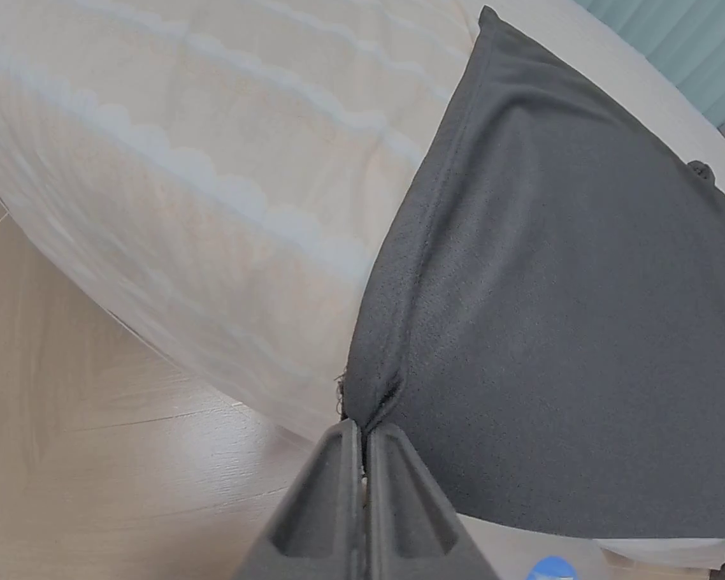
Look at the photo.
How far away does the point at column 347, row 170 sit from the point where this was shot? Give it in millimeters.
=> 150 mm
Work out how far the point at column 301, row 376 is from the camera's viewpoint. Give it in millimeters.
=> 176 mm
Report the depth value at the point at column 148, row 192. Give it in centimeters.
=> 13.3 cm
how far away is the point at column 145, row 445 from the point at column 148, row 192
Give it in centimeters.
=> 43.6 cm
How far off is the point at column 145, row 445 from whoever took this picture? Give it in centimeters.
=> 40.2 cm
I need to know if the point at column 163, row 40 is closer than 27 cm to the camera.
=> Yes
